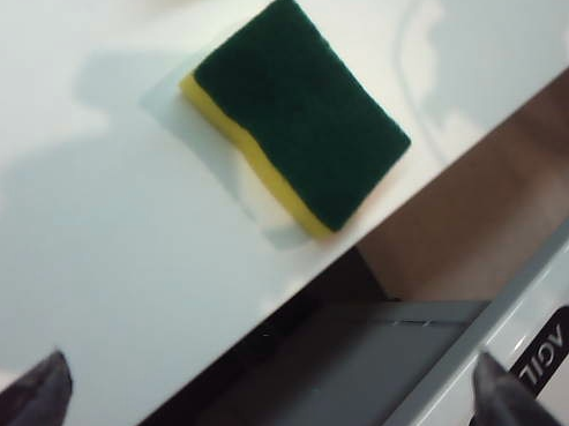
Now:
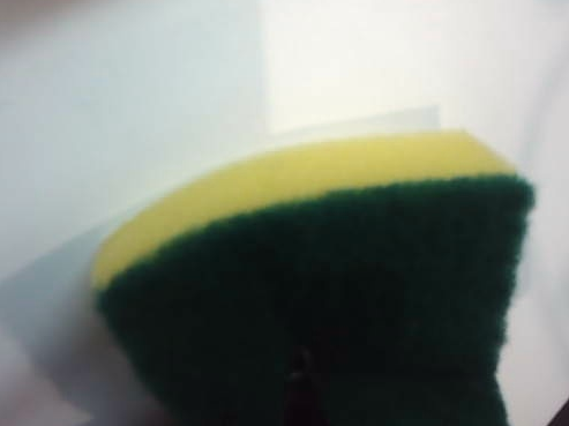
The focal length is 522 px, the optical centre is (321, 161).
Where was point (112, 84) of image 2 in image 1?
[227, 17]
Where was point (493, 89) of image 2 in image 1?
[363, 36]
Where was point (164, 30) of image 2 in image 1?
[242, 2]
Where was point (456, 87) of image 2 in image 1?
[347, 33]
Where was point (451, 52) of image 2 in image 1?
[343, 21]
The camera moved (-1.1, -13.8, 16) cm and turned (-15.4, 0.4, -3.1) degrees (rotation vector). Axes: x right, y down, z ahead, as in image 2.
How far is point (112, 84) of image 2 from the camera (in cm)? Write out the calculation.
In image 1: (227, 17)
Lens distortion: small
Without the rotation = (227, 17) rotated by (15.4, -0.4, 3.1) degrees = (224, -157)
Parallax in y = -157 - 84 = -241 px
Pixels from centre = -157 - 161 = -318 px
Depth = (focal length * move down - pixels from centre * move ahead) / parallax = (522 * (-13.8) - (-318) * 16) / (-241) = (-7203.6 - (-5088)) / (-241) = -2115.6 / (-241) = 8.8 cm
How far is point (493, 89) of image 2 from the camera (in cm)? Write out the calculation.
In image 1: (363, 36)
Lens distortion: small
Without the rotation = (363, 36) rotated by (15.4, -0.4, 3.1) degrees = (375, -124)
Parallax in y = -124 - 89 = -213 px
Pixels from centre = -124 - 161 = -285 px
Depth = (focal length * move down - pixels from centre * move ahead) / parallax = (522 * (-13.8) - (-285) * 16) / (-213) = (-7203.6 - (-4560)) / (-213) = -2643.6 / (-213) = 12.4 cm
